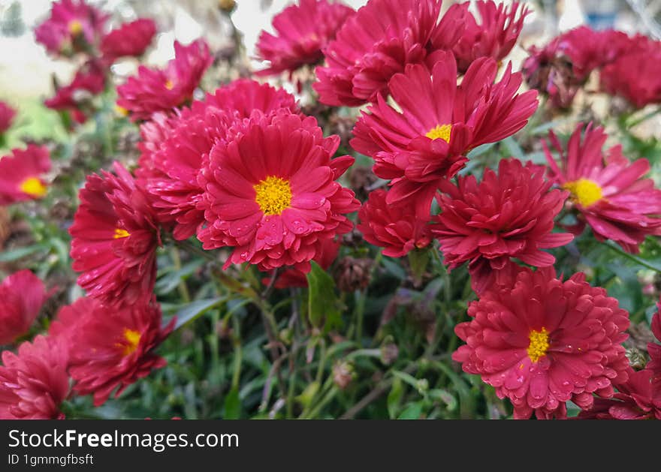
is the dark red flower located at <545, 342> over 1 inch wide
Yes.
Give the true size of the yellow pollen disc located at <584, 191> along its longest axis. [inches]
Maybe 0.6 inches.
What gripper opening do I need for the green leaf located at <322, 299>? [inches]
Around 0.4 inches across.
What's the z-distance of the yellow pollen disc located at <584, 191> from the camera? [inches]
About 10.5 inches.
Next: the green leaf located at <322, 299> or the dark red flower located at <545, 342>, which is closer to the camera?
The dark red flower is nearer the lens.
